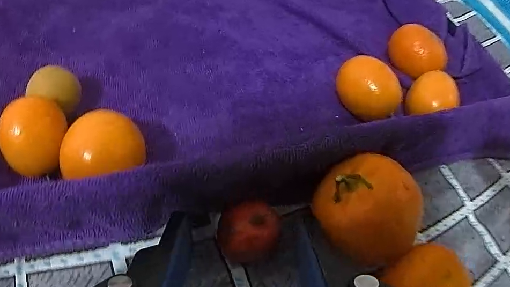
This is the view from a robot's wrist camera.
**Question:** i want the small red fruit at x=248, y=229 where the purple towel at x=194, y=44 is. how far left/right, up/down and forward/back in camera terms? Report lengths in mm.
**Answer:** 30 millimetres to the left, 87 millimetres up and 80 millimetres forward

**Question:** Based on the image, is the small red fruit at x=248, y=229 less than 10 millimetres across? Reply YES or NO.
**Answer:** NO

